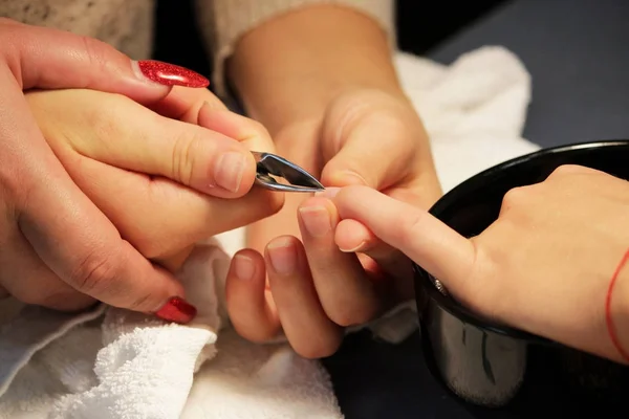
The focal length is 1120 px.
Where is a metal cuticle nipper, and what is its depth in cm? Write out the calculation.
Pixel: (283, 175)
Edges: (256, 162), (323, 190)
Apparent size = sqrt((323 - 256)^2 + (190 - 162)^2) = 73 px
Real size: about 2.3 cm
Distance from the camera = focal length * real size / apparent size = 1120 * 2.3 / 73 = 35.3 cm
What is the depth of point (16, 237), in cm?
35.6
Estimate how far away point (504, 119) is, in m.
0.471
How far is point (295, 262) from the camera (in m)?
0.357
